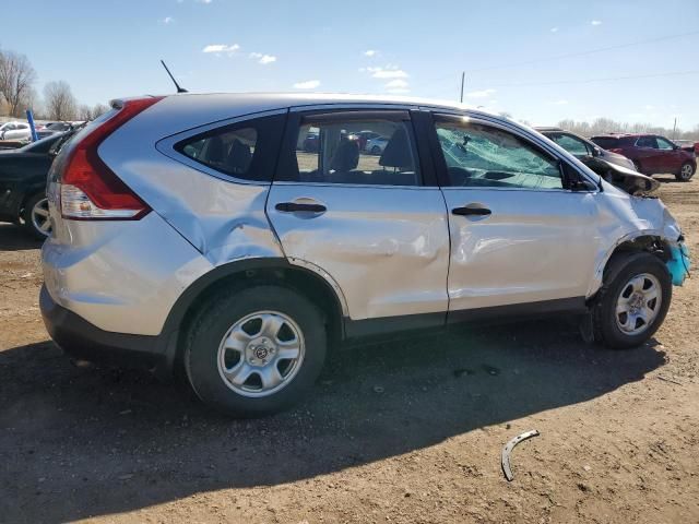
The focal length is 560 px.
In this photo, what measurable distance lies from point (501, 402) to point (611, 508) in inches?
39.3

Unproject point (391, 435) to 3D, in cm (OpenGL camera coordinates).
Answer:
(23, -95, -308)

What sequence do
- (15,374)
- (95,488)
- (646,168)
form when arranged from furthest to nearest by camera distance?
(646,168)
(15,374)
(95,488)

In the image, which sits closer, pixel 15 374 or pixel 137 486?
pixel 137 486

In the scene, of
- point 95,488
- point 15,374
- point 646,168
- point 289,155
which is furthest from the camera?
point 646,168

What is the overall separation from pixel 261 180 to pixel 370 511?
66.7 inches

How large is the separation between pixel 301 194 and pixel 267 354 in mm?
897

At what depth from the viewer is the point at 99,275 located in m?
2.74

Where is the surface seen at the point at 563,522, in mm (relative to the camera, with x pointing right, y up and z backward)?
(932, -1137, -2447)

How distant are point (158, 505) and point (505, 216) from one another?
2.51 metres

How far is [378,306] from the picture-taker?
3.27 m

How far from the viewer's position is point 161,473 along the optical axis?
2693 millimetres

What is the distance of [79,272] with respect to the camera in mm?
2750

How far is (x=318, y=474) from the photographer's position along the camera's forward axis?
2732 mm

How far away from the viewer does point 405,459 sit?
2.87 m

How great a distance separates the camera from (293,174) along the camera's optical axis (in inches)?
119

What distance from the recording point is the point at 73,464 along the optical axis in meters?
2.73

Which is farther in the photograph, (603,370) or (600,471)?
(603,370)

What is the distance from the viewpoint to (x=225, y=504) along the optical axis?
2.49 meters

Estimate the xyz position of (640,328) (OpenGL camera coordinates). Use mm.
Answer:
(2239, -508, -4312)

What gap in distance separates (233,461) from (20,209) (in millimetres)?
6100

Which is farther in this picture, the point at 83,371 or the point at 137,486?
the point at 83,371

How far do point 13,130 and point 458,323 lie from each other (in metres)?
34.9
